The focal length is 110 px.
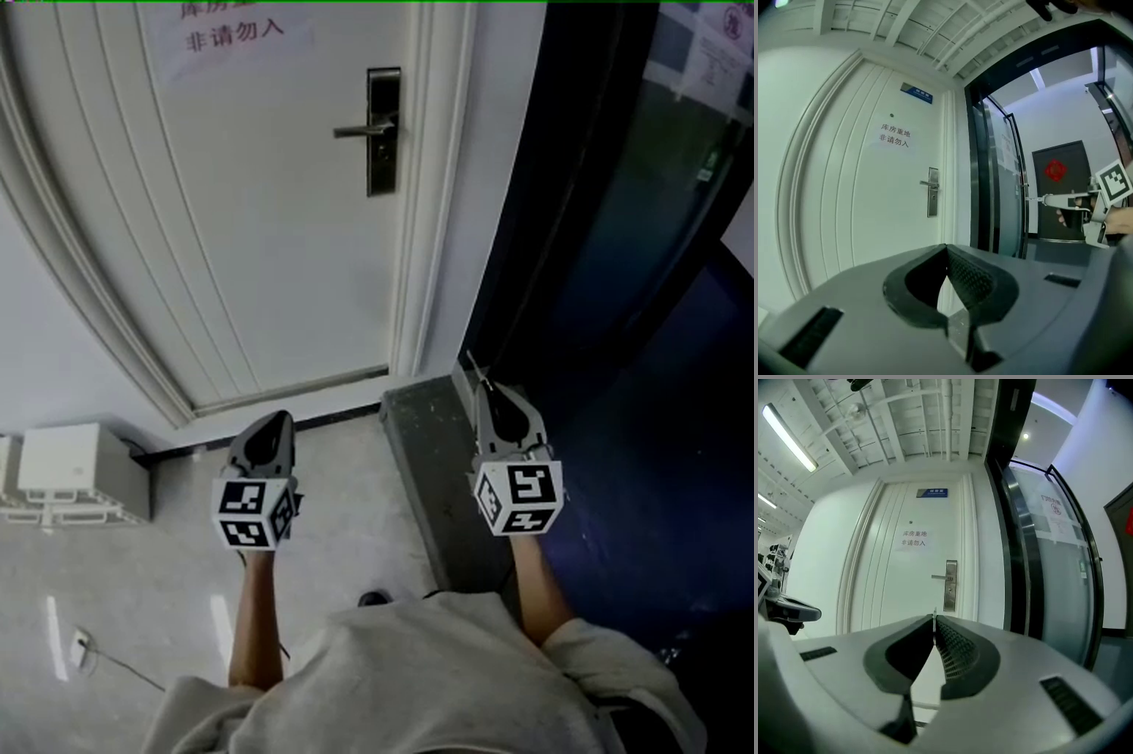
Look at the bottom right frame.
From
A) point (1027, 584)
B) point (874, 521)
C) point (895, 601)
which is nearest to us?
point (1027, 584)

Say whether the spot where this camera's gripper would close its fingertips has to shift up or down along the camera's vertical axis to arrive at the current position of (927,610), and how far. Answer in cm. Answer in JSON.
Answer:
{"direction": "down", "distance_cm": 23.5}

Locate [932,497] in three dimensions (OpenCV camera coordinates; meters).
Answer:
(-0.115, -0.673, 0.961)

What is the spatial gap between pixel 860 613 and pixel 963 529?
1021mm

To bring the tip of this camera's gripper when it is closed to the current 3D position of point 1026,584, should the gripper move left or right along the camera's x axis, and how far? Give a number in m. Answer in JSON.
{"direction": "right", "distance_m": 0.470}

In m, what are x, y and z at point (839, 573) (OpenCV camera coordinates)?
(-0.911, 0.066, 0.706)

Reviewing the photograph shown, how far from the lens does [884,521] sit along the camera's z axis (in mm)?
879

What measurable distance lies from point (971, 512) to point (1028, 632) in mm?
900

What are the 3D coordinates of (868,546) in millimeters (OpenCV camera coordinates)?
(-660, -173, 808)

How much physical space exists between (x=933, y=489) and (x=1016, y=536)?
90.4 centimetres

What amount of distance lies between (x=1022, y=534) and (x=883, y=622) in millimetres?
1080

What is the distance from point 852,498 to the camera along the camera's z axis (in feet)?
3.111

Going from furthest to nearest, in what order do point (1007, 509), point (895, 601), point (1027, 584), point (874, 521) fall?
point (874, 521), point (1007, 509), point (895, 601), point (1027, 584)

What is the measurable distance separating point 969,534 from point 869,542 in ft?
2.782

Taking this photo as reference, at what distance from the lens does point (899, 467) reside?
3.656 ft

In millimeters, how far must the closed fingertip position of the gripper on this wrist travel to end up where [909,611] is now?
665

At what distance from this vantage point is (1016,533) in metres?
0.678

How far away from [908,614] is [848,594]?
20.77 inches

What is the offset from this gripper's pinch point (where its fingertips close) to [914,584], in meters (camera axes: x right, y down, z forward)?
(-0.195, 0.079, 0.625)

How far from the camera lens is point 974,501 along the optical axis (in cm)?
89.8

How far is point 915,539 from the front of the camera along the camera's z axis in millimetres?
829

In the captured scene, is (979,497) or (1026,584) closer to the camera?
(1026,584)

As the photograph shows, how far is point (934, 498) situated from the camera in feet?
3.142

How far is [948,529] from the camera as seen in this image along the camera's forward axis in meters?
0.856

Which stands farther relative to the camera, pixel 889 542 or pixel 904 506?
pixel 904 506

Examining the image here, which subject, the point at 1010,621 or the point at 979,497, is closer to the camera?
the point at 1010,621

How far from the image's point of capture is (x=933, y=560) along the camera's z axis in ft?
2.571
